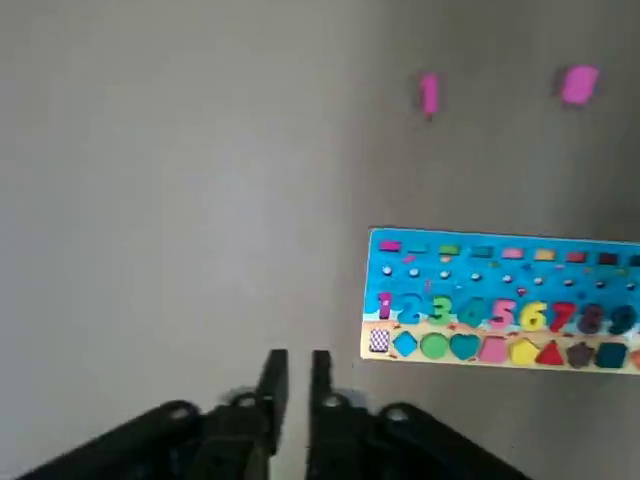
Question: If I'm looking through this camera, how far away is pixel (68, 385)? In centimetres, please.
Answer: I'd say 54.4 centimetres.

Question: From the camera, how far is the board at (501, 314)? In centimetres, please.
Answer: I'd say 48.5 centimetres.

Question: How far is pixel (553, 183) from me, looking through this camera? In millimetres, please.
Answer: 439 millimetres, roughly.

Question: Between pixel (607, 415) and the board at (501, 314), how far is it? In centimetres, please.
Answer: Close to 22.6 centimetres.

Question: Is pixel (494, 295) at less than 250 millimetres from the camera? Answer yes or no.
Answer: no

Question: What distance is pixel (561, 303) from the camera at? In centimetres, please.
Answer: Estimated at 47.9 centimetres.

